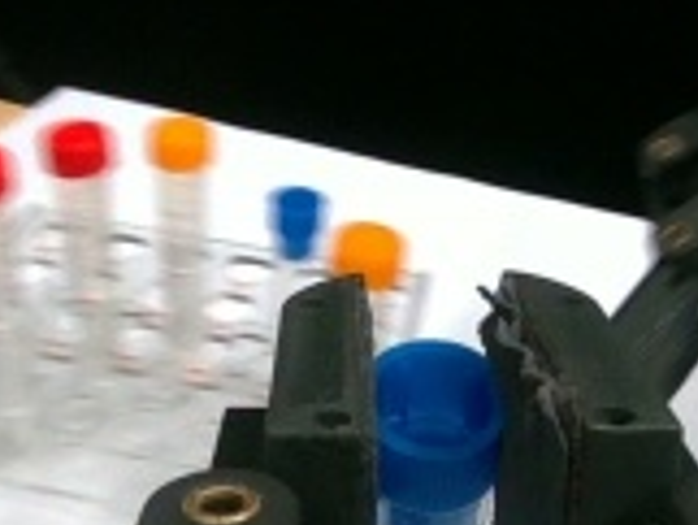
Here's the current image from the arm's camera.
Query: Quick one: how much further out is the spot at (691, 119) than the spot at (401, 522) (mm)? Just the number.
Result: 112
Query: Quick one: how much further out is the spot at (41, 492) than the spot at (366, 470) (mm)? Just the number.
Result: 258
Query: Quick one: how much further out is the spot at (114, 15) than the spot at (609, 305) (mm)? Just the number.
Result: 840
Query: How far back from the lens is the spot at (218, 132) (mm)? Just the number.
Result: 583
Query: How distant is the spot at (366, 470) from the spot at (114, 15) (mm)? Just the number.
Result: 1309
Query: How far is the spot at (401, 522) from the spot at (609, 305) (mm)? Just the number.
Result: 388
